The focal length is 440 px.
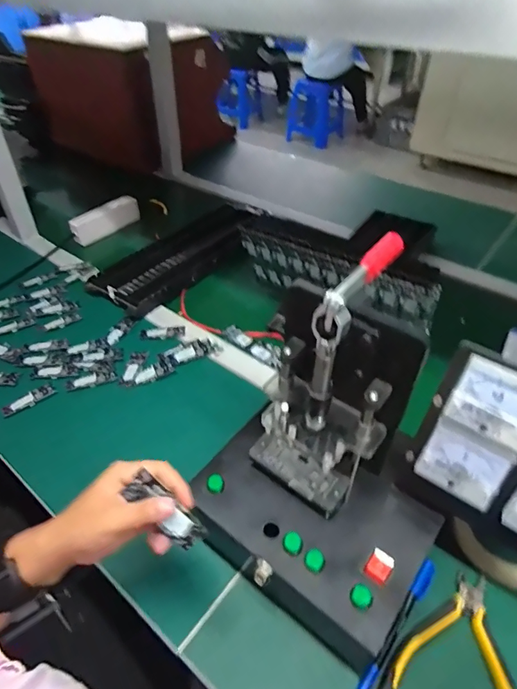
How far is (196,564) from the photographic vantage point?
483 millimetres

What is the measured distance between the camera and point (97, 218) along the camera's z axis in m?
0.994

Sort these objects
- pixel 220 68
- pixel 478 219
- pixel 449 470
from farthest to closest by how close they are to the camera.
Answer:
pixel 220 68 > pixel 478 219 > pixel 449 470

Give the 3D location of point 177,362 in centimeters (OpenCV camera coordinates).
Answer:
(-12.6, 2.8, 68.2)

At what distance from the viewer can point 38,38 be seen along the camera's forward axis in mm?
1319

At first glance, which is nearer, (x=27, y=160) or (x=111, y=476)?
(x=111, y=476)

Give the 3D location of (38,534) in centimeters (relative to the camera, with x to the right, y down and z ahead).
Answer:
(-18.4, 15.9, 36.5)

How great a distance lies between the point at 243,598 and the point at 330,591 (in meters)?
0.101

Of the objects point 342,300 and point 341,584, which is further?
point 341,584

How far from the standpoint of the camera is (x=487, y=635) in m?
0.416

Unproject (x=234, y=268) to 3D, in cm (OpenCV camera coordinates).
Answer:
(-5.3, -16.4, 94.7)

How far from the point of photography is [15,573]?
0.362 meters

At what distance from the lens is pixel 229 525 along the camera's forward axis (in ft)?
1.402

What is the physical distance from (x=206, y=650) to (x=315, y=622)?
0.104 meters

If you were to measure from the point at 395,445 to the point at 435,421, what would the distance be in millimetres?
58

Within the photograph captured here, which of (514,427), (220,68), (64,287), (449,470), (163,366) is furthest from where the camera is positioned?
(220,68)

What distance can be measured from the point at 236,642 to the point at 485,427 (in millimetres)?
297

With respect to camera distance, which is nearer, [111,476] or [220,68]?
[111,476]

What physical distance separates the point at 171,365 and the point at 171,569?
0.293 m

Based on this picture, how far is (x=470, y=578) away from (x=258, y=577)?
21.9 cm

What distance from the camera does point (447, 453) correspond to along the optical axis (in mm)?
396

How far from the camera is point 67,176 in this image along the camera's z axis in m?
1.314

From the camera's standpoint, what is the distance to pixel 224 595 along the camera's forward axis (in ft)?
1.451
